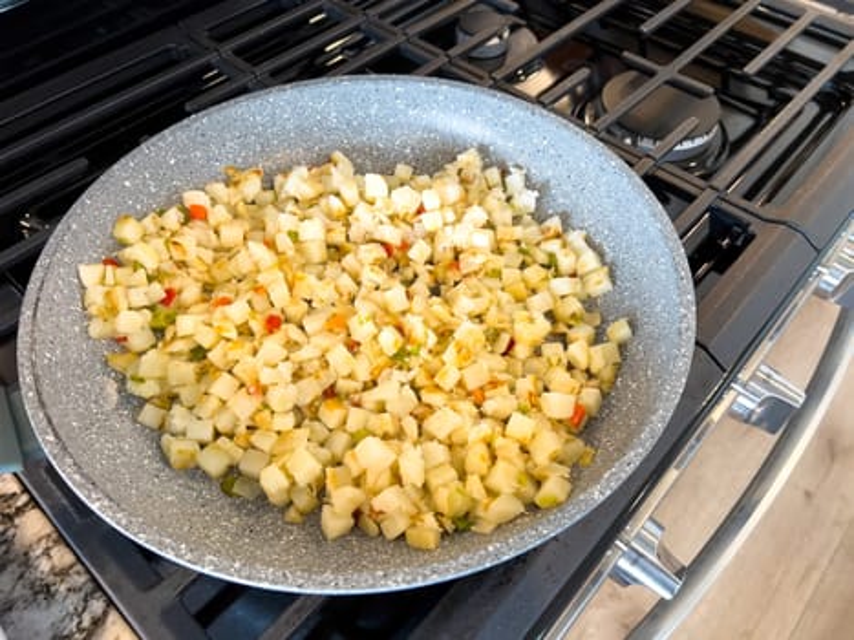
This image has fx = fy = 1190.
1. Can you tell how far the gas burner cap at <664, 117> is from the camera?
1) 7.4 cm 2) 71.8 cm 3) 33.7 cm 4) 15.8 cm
2
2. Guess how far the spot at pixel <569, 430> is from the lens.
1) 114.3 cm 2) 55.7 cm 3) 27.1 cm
2
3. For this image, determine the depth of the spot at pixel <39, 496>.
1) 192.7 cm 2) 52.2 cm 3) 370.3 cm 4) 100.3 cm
2
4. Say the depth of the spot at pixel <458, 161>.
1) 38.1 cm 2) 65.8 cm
2
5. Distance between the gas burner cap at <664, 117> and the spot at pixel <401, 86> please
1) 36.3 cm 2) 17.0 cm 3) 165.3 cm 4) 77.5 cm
2
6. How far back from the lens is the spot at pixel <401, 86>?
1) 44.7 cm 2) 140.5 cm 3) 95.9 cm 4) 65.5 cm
4
